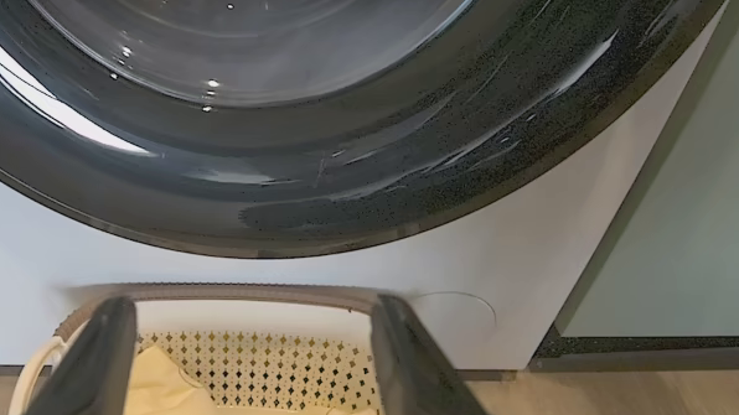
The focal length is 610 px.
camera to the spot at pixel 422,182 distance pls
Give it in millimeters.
Roughly 400 mm
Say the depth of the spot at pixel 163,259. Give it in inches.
Roughly 18.9 in
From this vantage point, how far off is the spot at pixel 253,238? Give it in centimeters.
Roughly 41.6 cm
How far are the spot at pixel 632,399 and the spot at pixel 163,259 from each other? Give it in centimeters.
Roughly 51.0 cm
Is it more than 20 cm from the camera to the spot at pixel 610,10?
Yep
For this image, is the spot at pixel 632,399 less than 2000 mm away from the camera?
Yep
